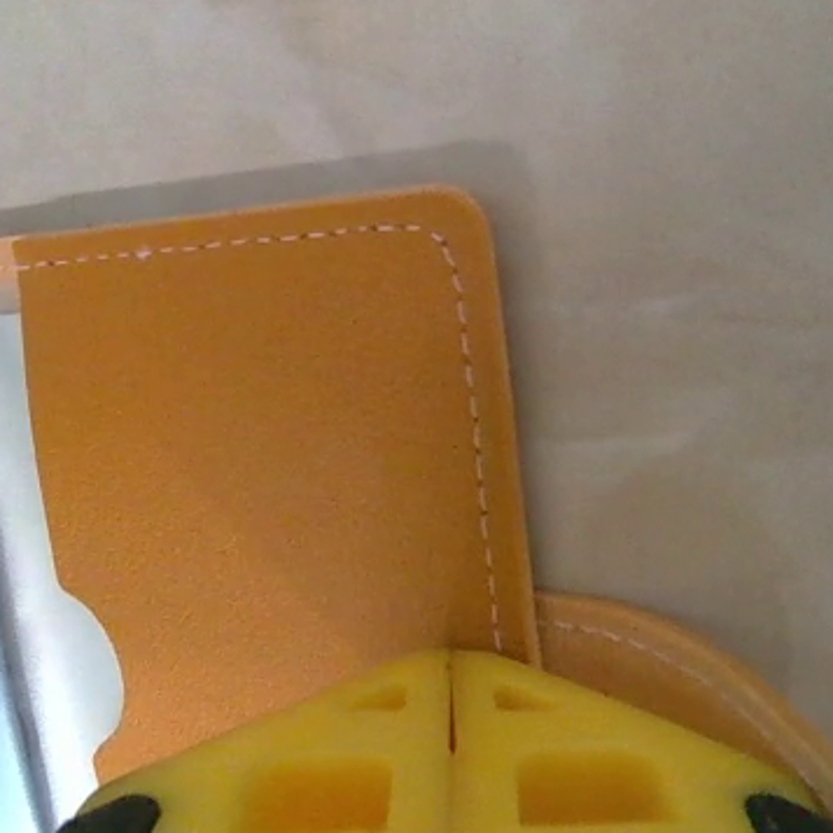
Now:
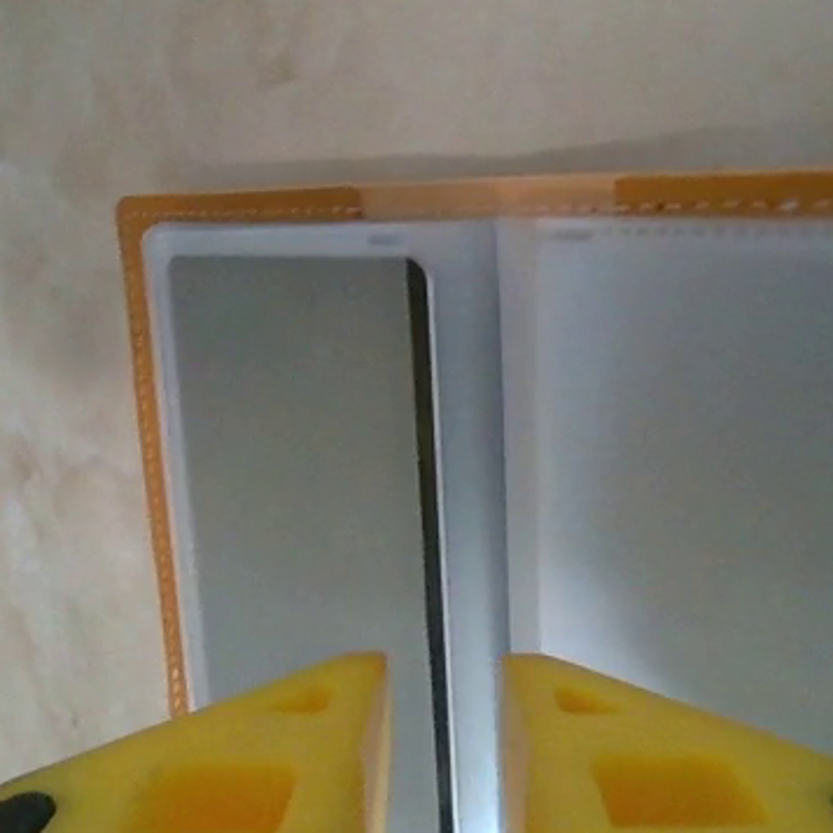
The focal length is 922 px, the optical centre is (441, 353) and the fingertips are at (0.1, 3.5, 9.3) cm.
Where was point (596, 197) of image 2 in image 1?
[4, 257]
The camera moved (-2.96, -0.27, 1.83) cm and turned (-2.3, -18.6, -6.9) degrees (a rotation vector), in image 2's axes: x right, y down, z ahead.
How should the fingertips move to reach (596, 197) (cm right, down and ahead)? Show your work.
Same point in image 1: (4, 257)
Lens distortion: small
Without the rotation = (4, 257) rotated by (2.3, 18.6, 6.9) degrees = (345, 199)
Shift in x = 345 − 596 = -251 px
Pixels from centre = 345 − 441 = -96 px
Depth = (focal length × move right − pixels from centre × move ahead) ÷ shift = (922 × (-2.96) − (-96) × 1.83) ÷ (-251) = (-2729.12 − (-175.68)) ÷ (-251) = -2553.44 ÷ (-251) = 10.2 cm
Right of the camera = (x − centre x) × depth ÷ focal length = (596 − 441) × 10.2 ÷ 922 = 1.7 cm
Down from the camera = (y − centre y) × depth ÷ focal length = (197 − 353) × 10.2 ÷ 922 = -1.7 cm
Offset = (right, down, depth) − fingertips = (1.7, -1.7, 10.2) − (0.1, 3.5, 9.3) = (1.6, -5.2, 0.9) cm
Between the fingers? no
